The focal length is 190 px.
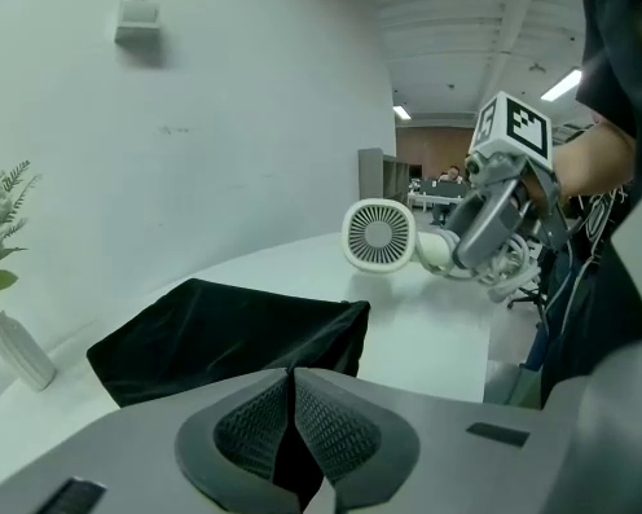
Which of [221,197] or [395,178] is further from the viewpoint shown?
[395,178]

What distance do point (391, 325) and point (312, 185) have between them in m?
0.651

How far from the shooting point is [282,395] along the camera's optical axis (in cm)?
8.7

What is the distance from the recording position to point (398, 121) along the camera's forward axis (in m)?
4.664

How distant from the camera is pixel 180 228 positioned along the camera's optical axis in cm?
36.7

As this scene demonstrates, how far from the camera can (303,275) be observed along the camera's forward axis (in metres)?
0.371

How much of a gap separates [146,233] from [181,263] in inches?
4.11

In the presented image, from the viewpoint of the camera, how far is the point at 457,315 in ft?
0.826

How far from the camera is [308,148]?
0.709 meters

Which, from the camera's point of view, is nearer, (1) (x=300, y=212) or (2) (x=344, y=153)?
(1) (x=300, y=212)

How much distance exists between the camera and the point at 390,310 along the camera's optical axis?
272mm

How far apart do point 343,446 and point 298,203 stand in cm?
70.8

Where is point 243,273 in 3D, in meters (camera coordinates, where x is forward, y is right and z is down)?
(0.386, -0.161, 0.034)

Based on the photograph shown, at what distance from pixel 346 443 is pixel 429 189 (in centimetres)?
411.0

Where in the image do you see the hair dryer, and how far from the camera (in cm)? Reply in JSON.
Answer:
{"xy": [378, 234], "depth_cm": 18.8}

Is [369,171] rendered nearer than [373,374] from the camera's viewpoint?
No

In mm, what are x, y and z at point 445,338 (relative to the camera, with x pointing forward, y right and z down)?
(217, 159, 98)

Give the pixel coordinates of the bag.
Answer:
[225, 333]

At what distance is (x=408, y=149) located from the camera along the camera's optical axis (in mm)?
4944
